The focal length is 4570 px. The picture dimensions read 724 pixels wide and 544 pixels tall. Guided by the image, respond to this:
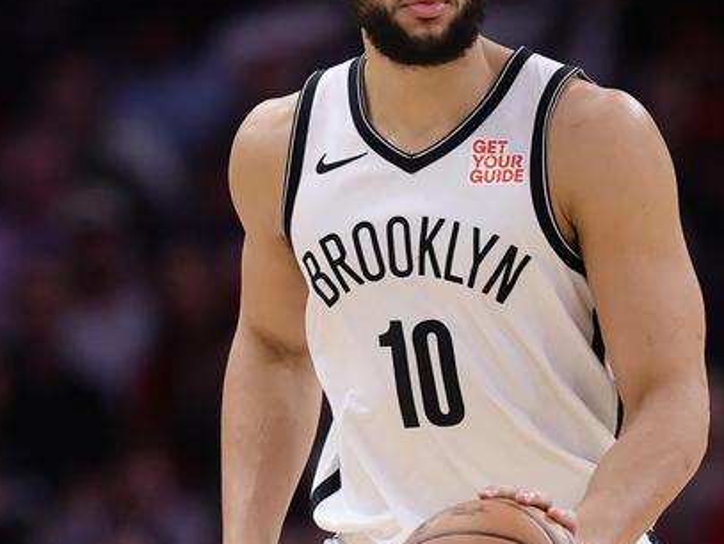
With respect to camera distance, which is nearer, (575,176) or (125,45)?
(575,176)

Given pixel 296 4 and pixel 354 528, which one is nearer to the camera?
pixel 354 528

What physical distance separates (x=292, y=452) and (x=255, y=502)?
29 centimetres

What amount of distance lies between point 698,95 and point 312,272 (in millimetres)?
12180

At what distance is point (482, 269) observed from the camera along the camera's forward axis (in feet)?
31.9

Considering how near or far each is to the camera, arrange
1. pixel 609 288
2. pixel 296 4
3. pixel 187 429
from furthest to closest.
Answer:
pixel 296 4, pixel 187 429, pixel 609 288

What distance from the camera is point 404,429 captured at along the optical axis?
32.4 feet

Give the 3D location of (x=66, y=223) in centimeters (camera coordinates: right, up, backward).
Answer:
(-139, 23, -2150)

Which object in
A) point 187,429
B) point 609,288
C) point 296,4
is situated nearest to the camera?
point 609,288

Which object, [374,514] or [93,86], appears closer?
[374,514]

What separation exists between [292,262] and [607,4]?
12086 millimetres

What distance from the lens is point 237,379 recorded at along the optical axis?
1081 centimetres

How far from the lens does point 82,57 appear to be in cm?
2348

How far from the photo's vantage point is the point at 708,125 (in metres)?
22.0

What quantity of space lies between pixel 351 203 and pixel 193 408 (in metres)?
9.89

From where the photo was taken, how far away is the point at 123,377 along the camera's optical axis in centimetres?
2094

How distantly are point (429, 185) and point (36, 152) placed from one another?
12413 millimetres

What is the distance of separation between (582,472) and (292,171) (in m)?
1.05

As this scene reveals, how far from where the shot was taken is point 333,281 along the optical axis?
10049 millimetres

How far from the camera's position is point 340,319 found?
10.1 meters

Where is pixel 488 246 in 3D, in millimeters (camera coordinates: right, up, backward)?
(268, 55, -9708)

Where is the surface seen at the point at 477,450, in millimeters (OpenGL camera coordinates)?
(248, -384, -9823)

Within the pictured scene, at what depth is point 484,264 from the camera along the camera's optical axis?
9717mm
